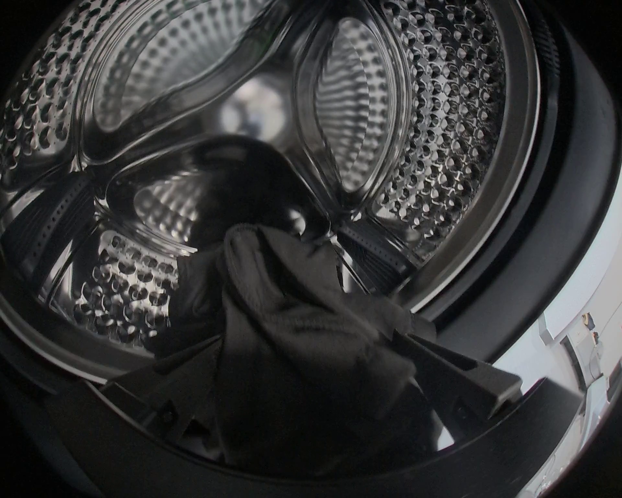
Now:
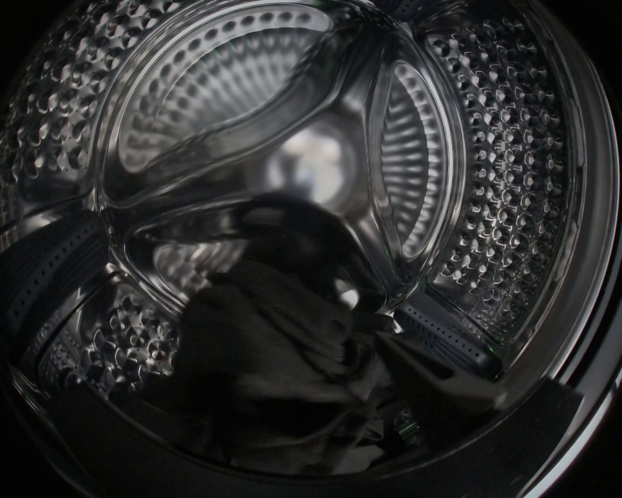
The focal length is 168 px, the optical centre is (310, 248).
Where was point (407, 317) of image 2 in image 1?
[346, 237]
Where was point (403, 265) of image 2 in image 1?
[342, 194]
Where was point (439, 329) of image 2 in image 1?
[371, 246]
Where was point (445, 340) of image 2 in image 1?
[376, 255]
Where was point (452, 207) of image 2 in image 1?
[392, 146]
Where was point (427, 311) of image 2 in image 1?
[361, 232]
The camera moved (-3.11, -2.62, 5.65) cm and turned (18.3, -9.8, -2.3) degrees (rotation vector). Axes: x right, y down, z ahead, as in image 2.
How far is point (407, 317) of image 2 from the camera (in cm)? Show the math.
Match in image 1: (346, 237)
Lens distortion: too large to triangulate
Estimated depth: about 21.4 cm
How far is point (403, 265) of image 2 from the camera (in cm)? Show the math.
Match in image 1: (342, 194)
Lens distortion: too large to triangulate
Estimated depth: about 24.1 cm
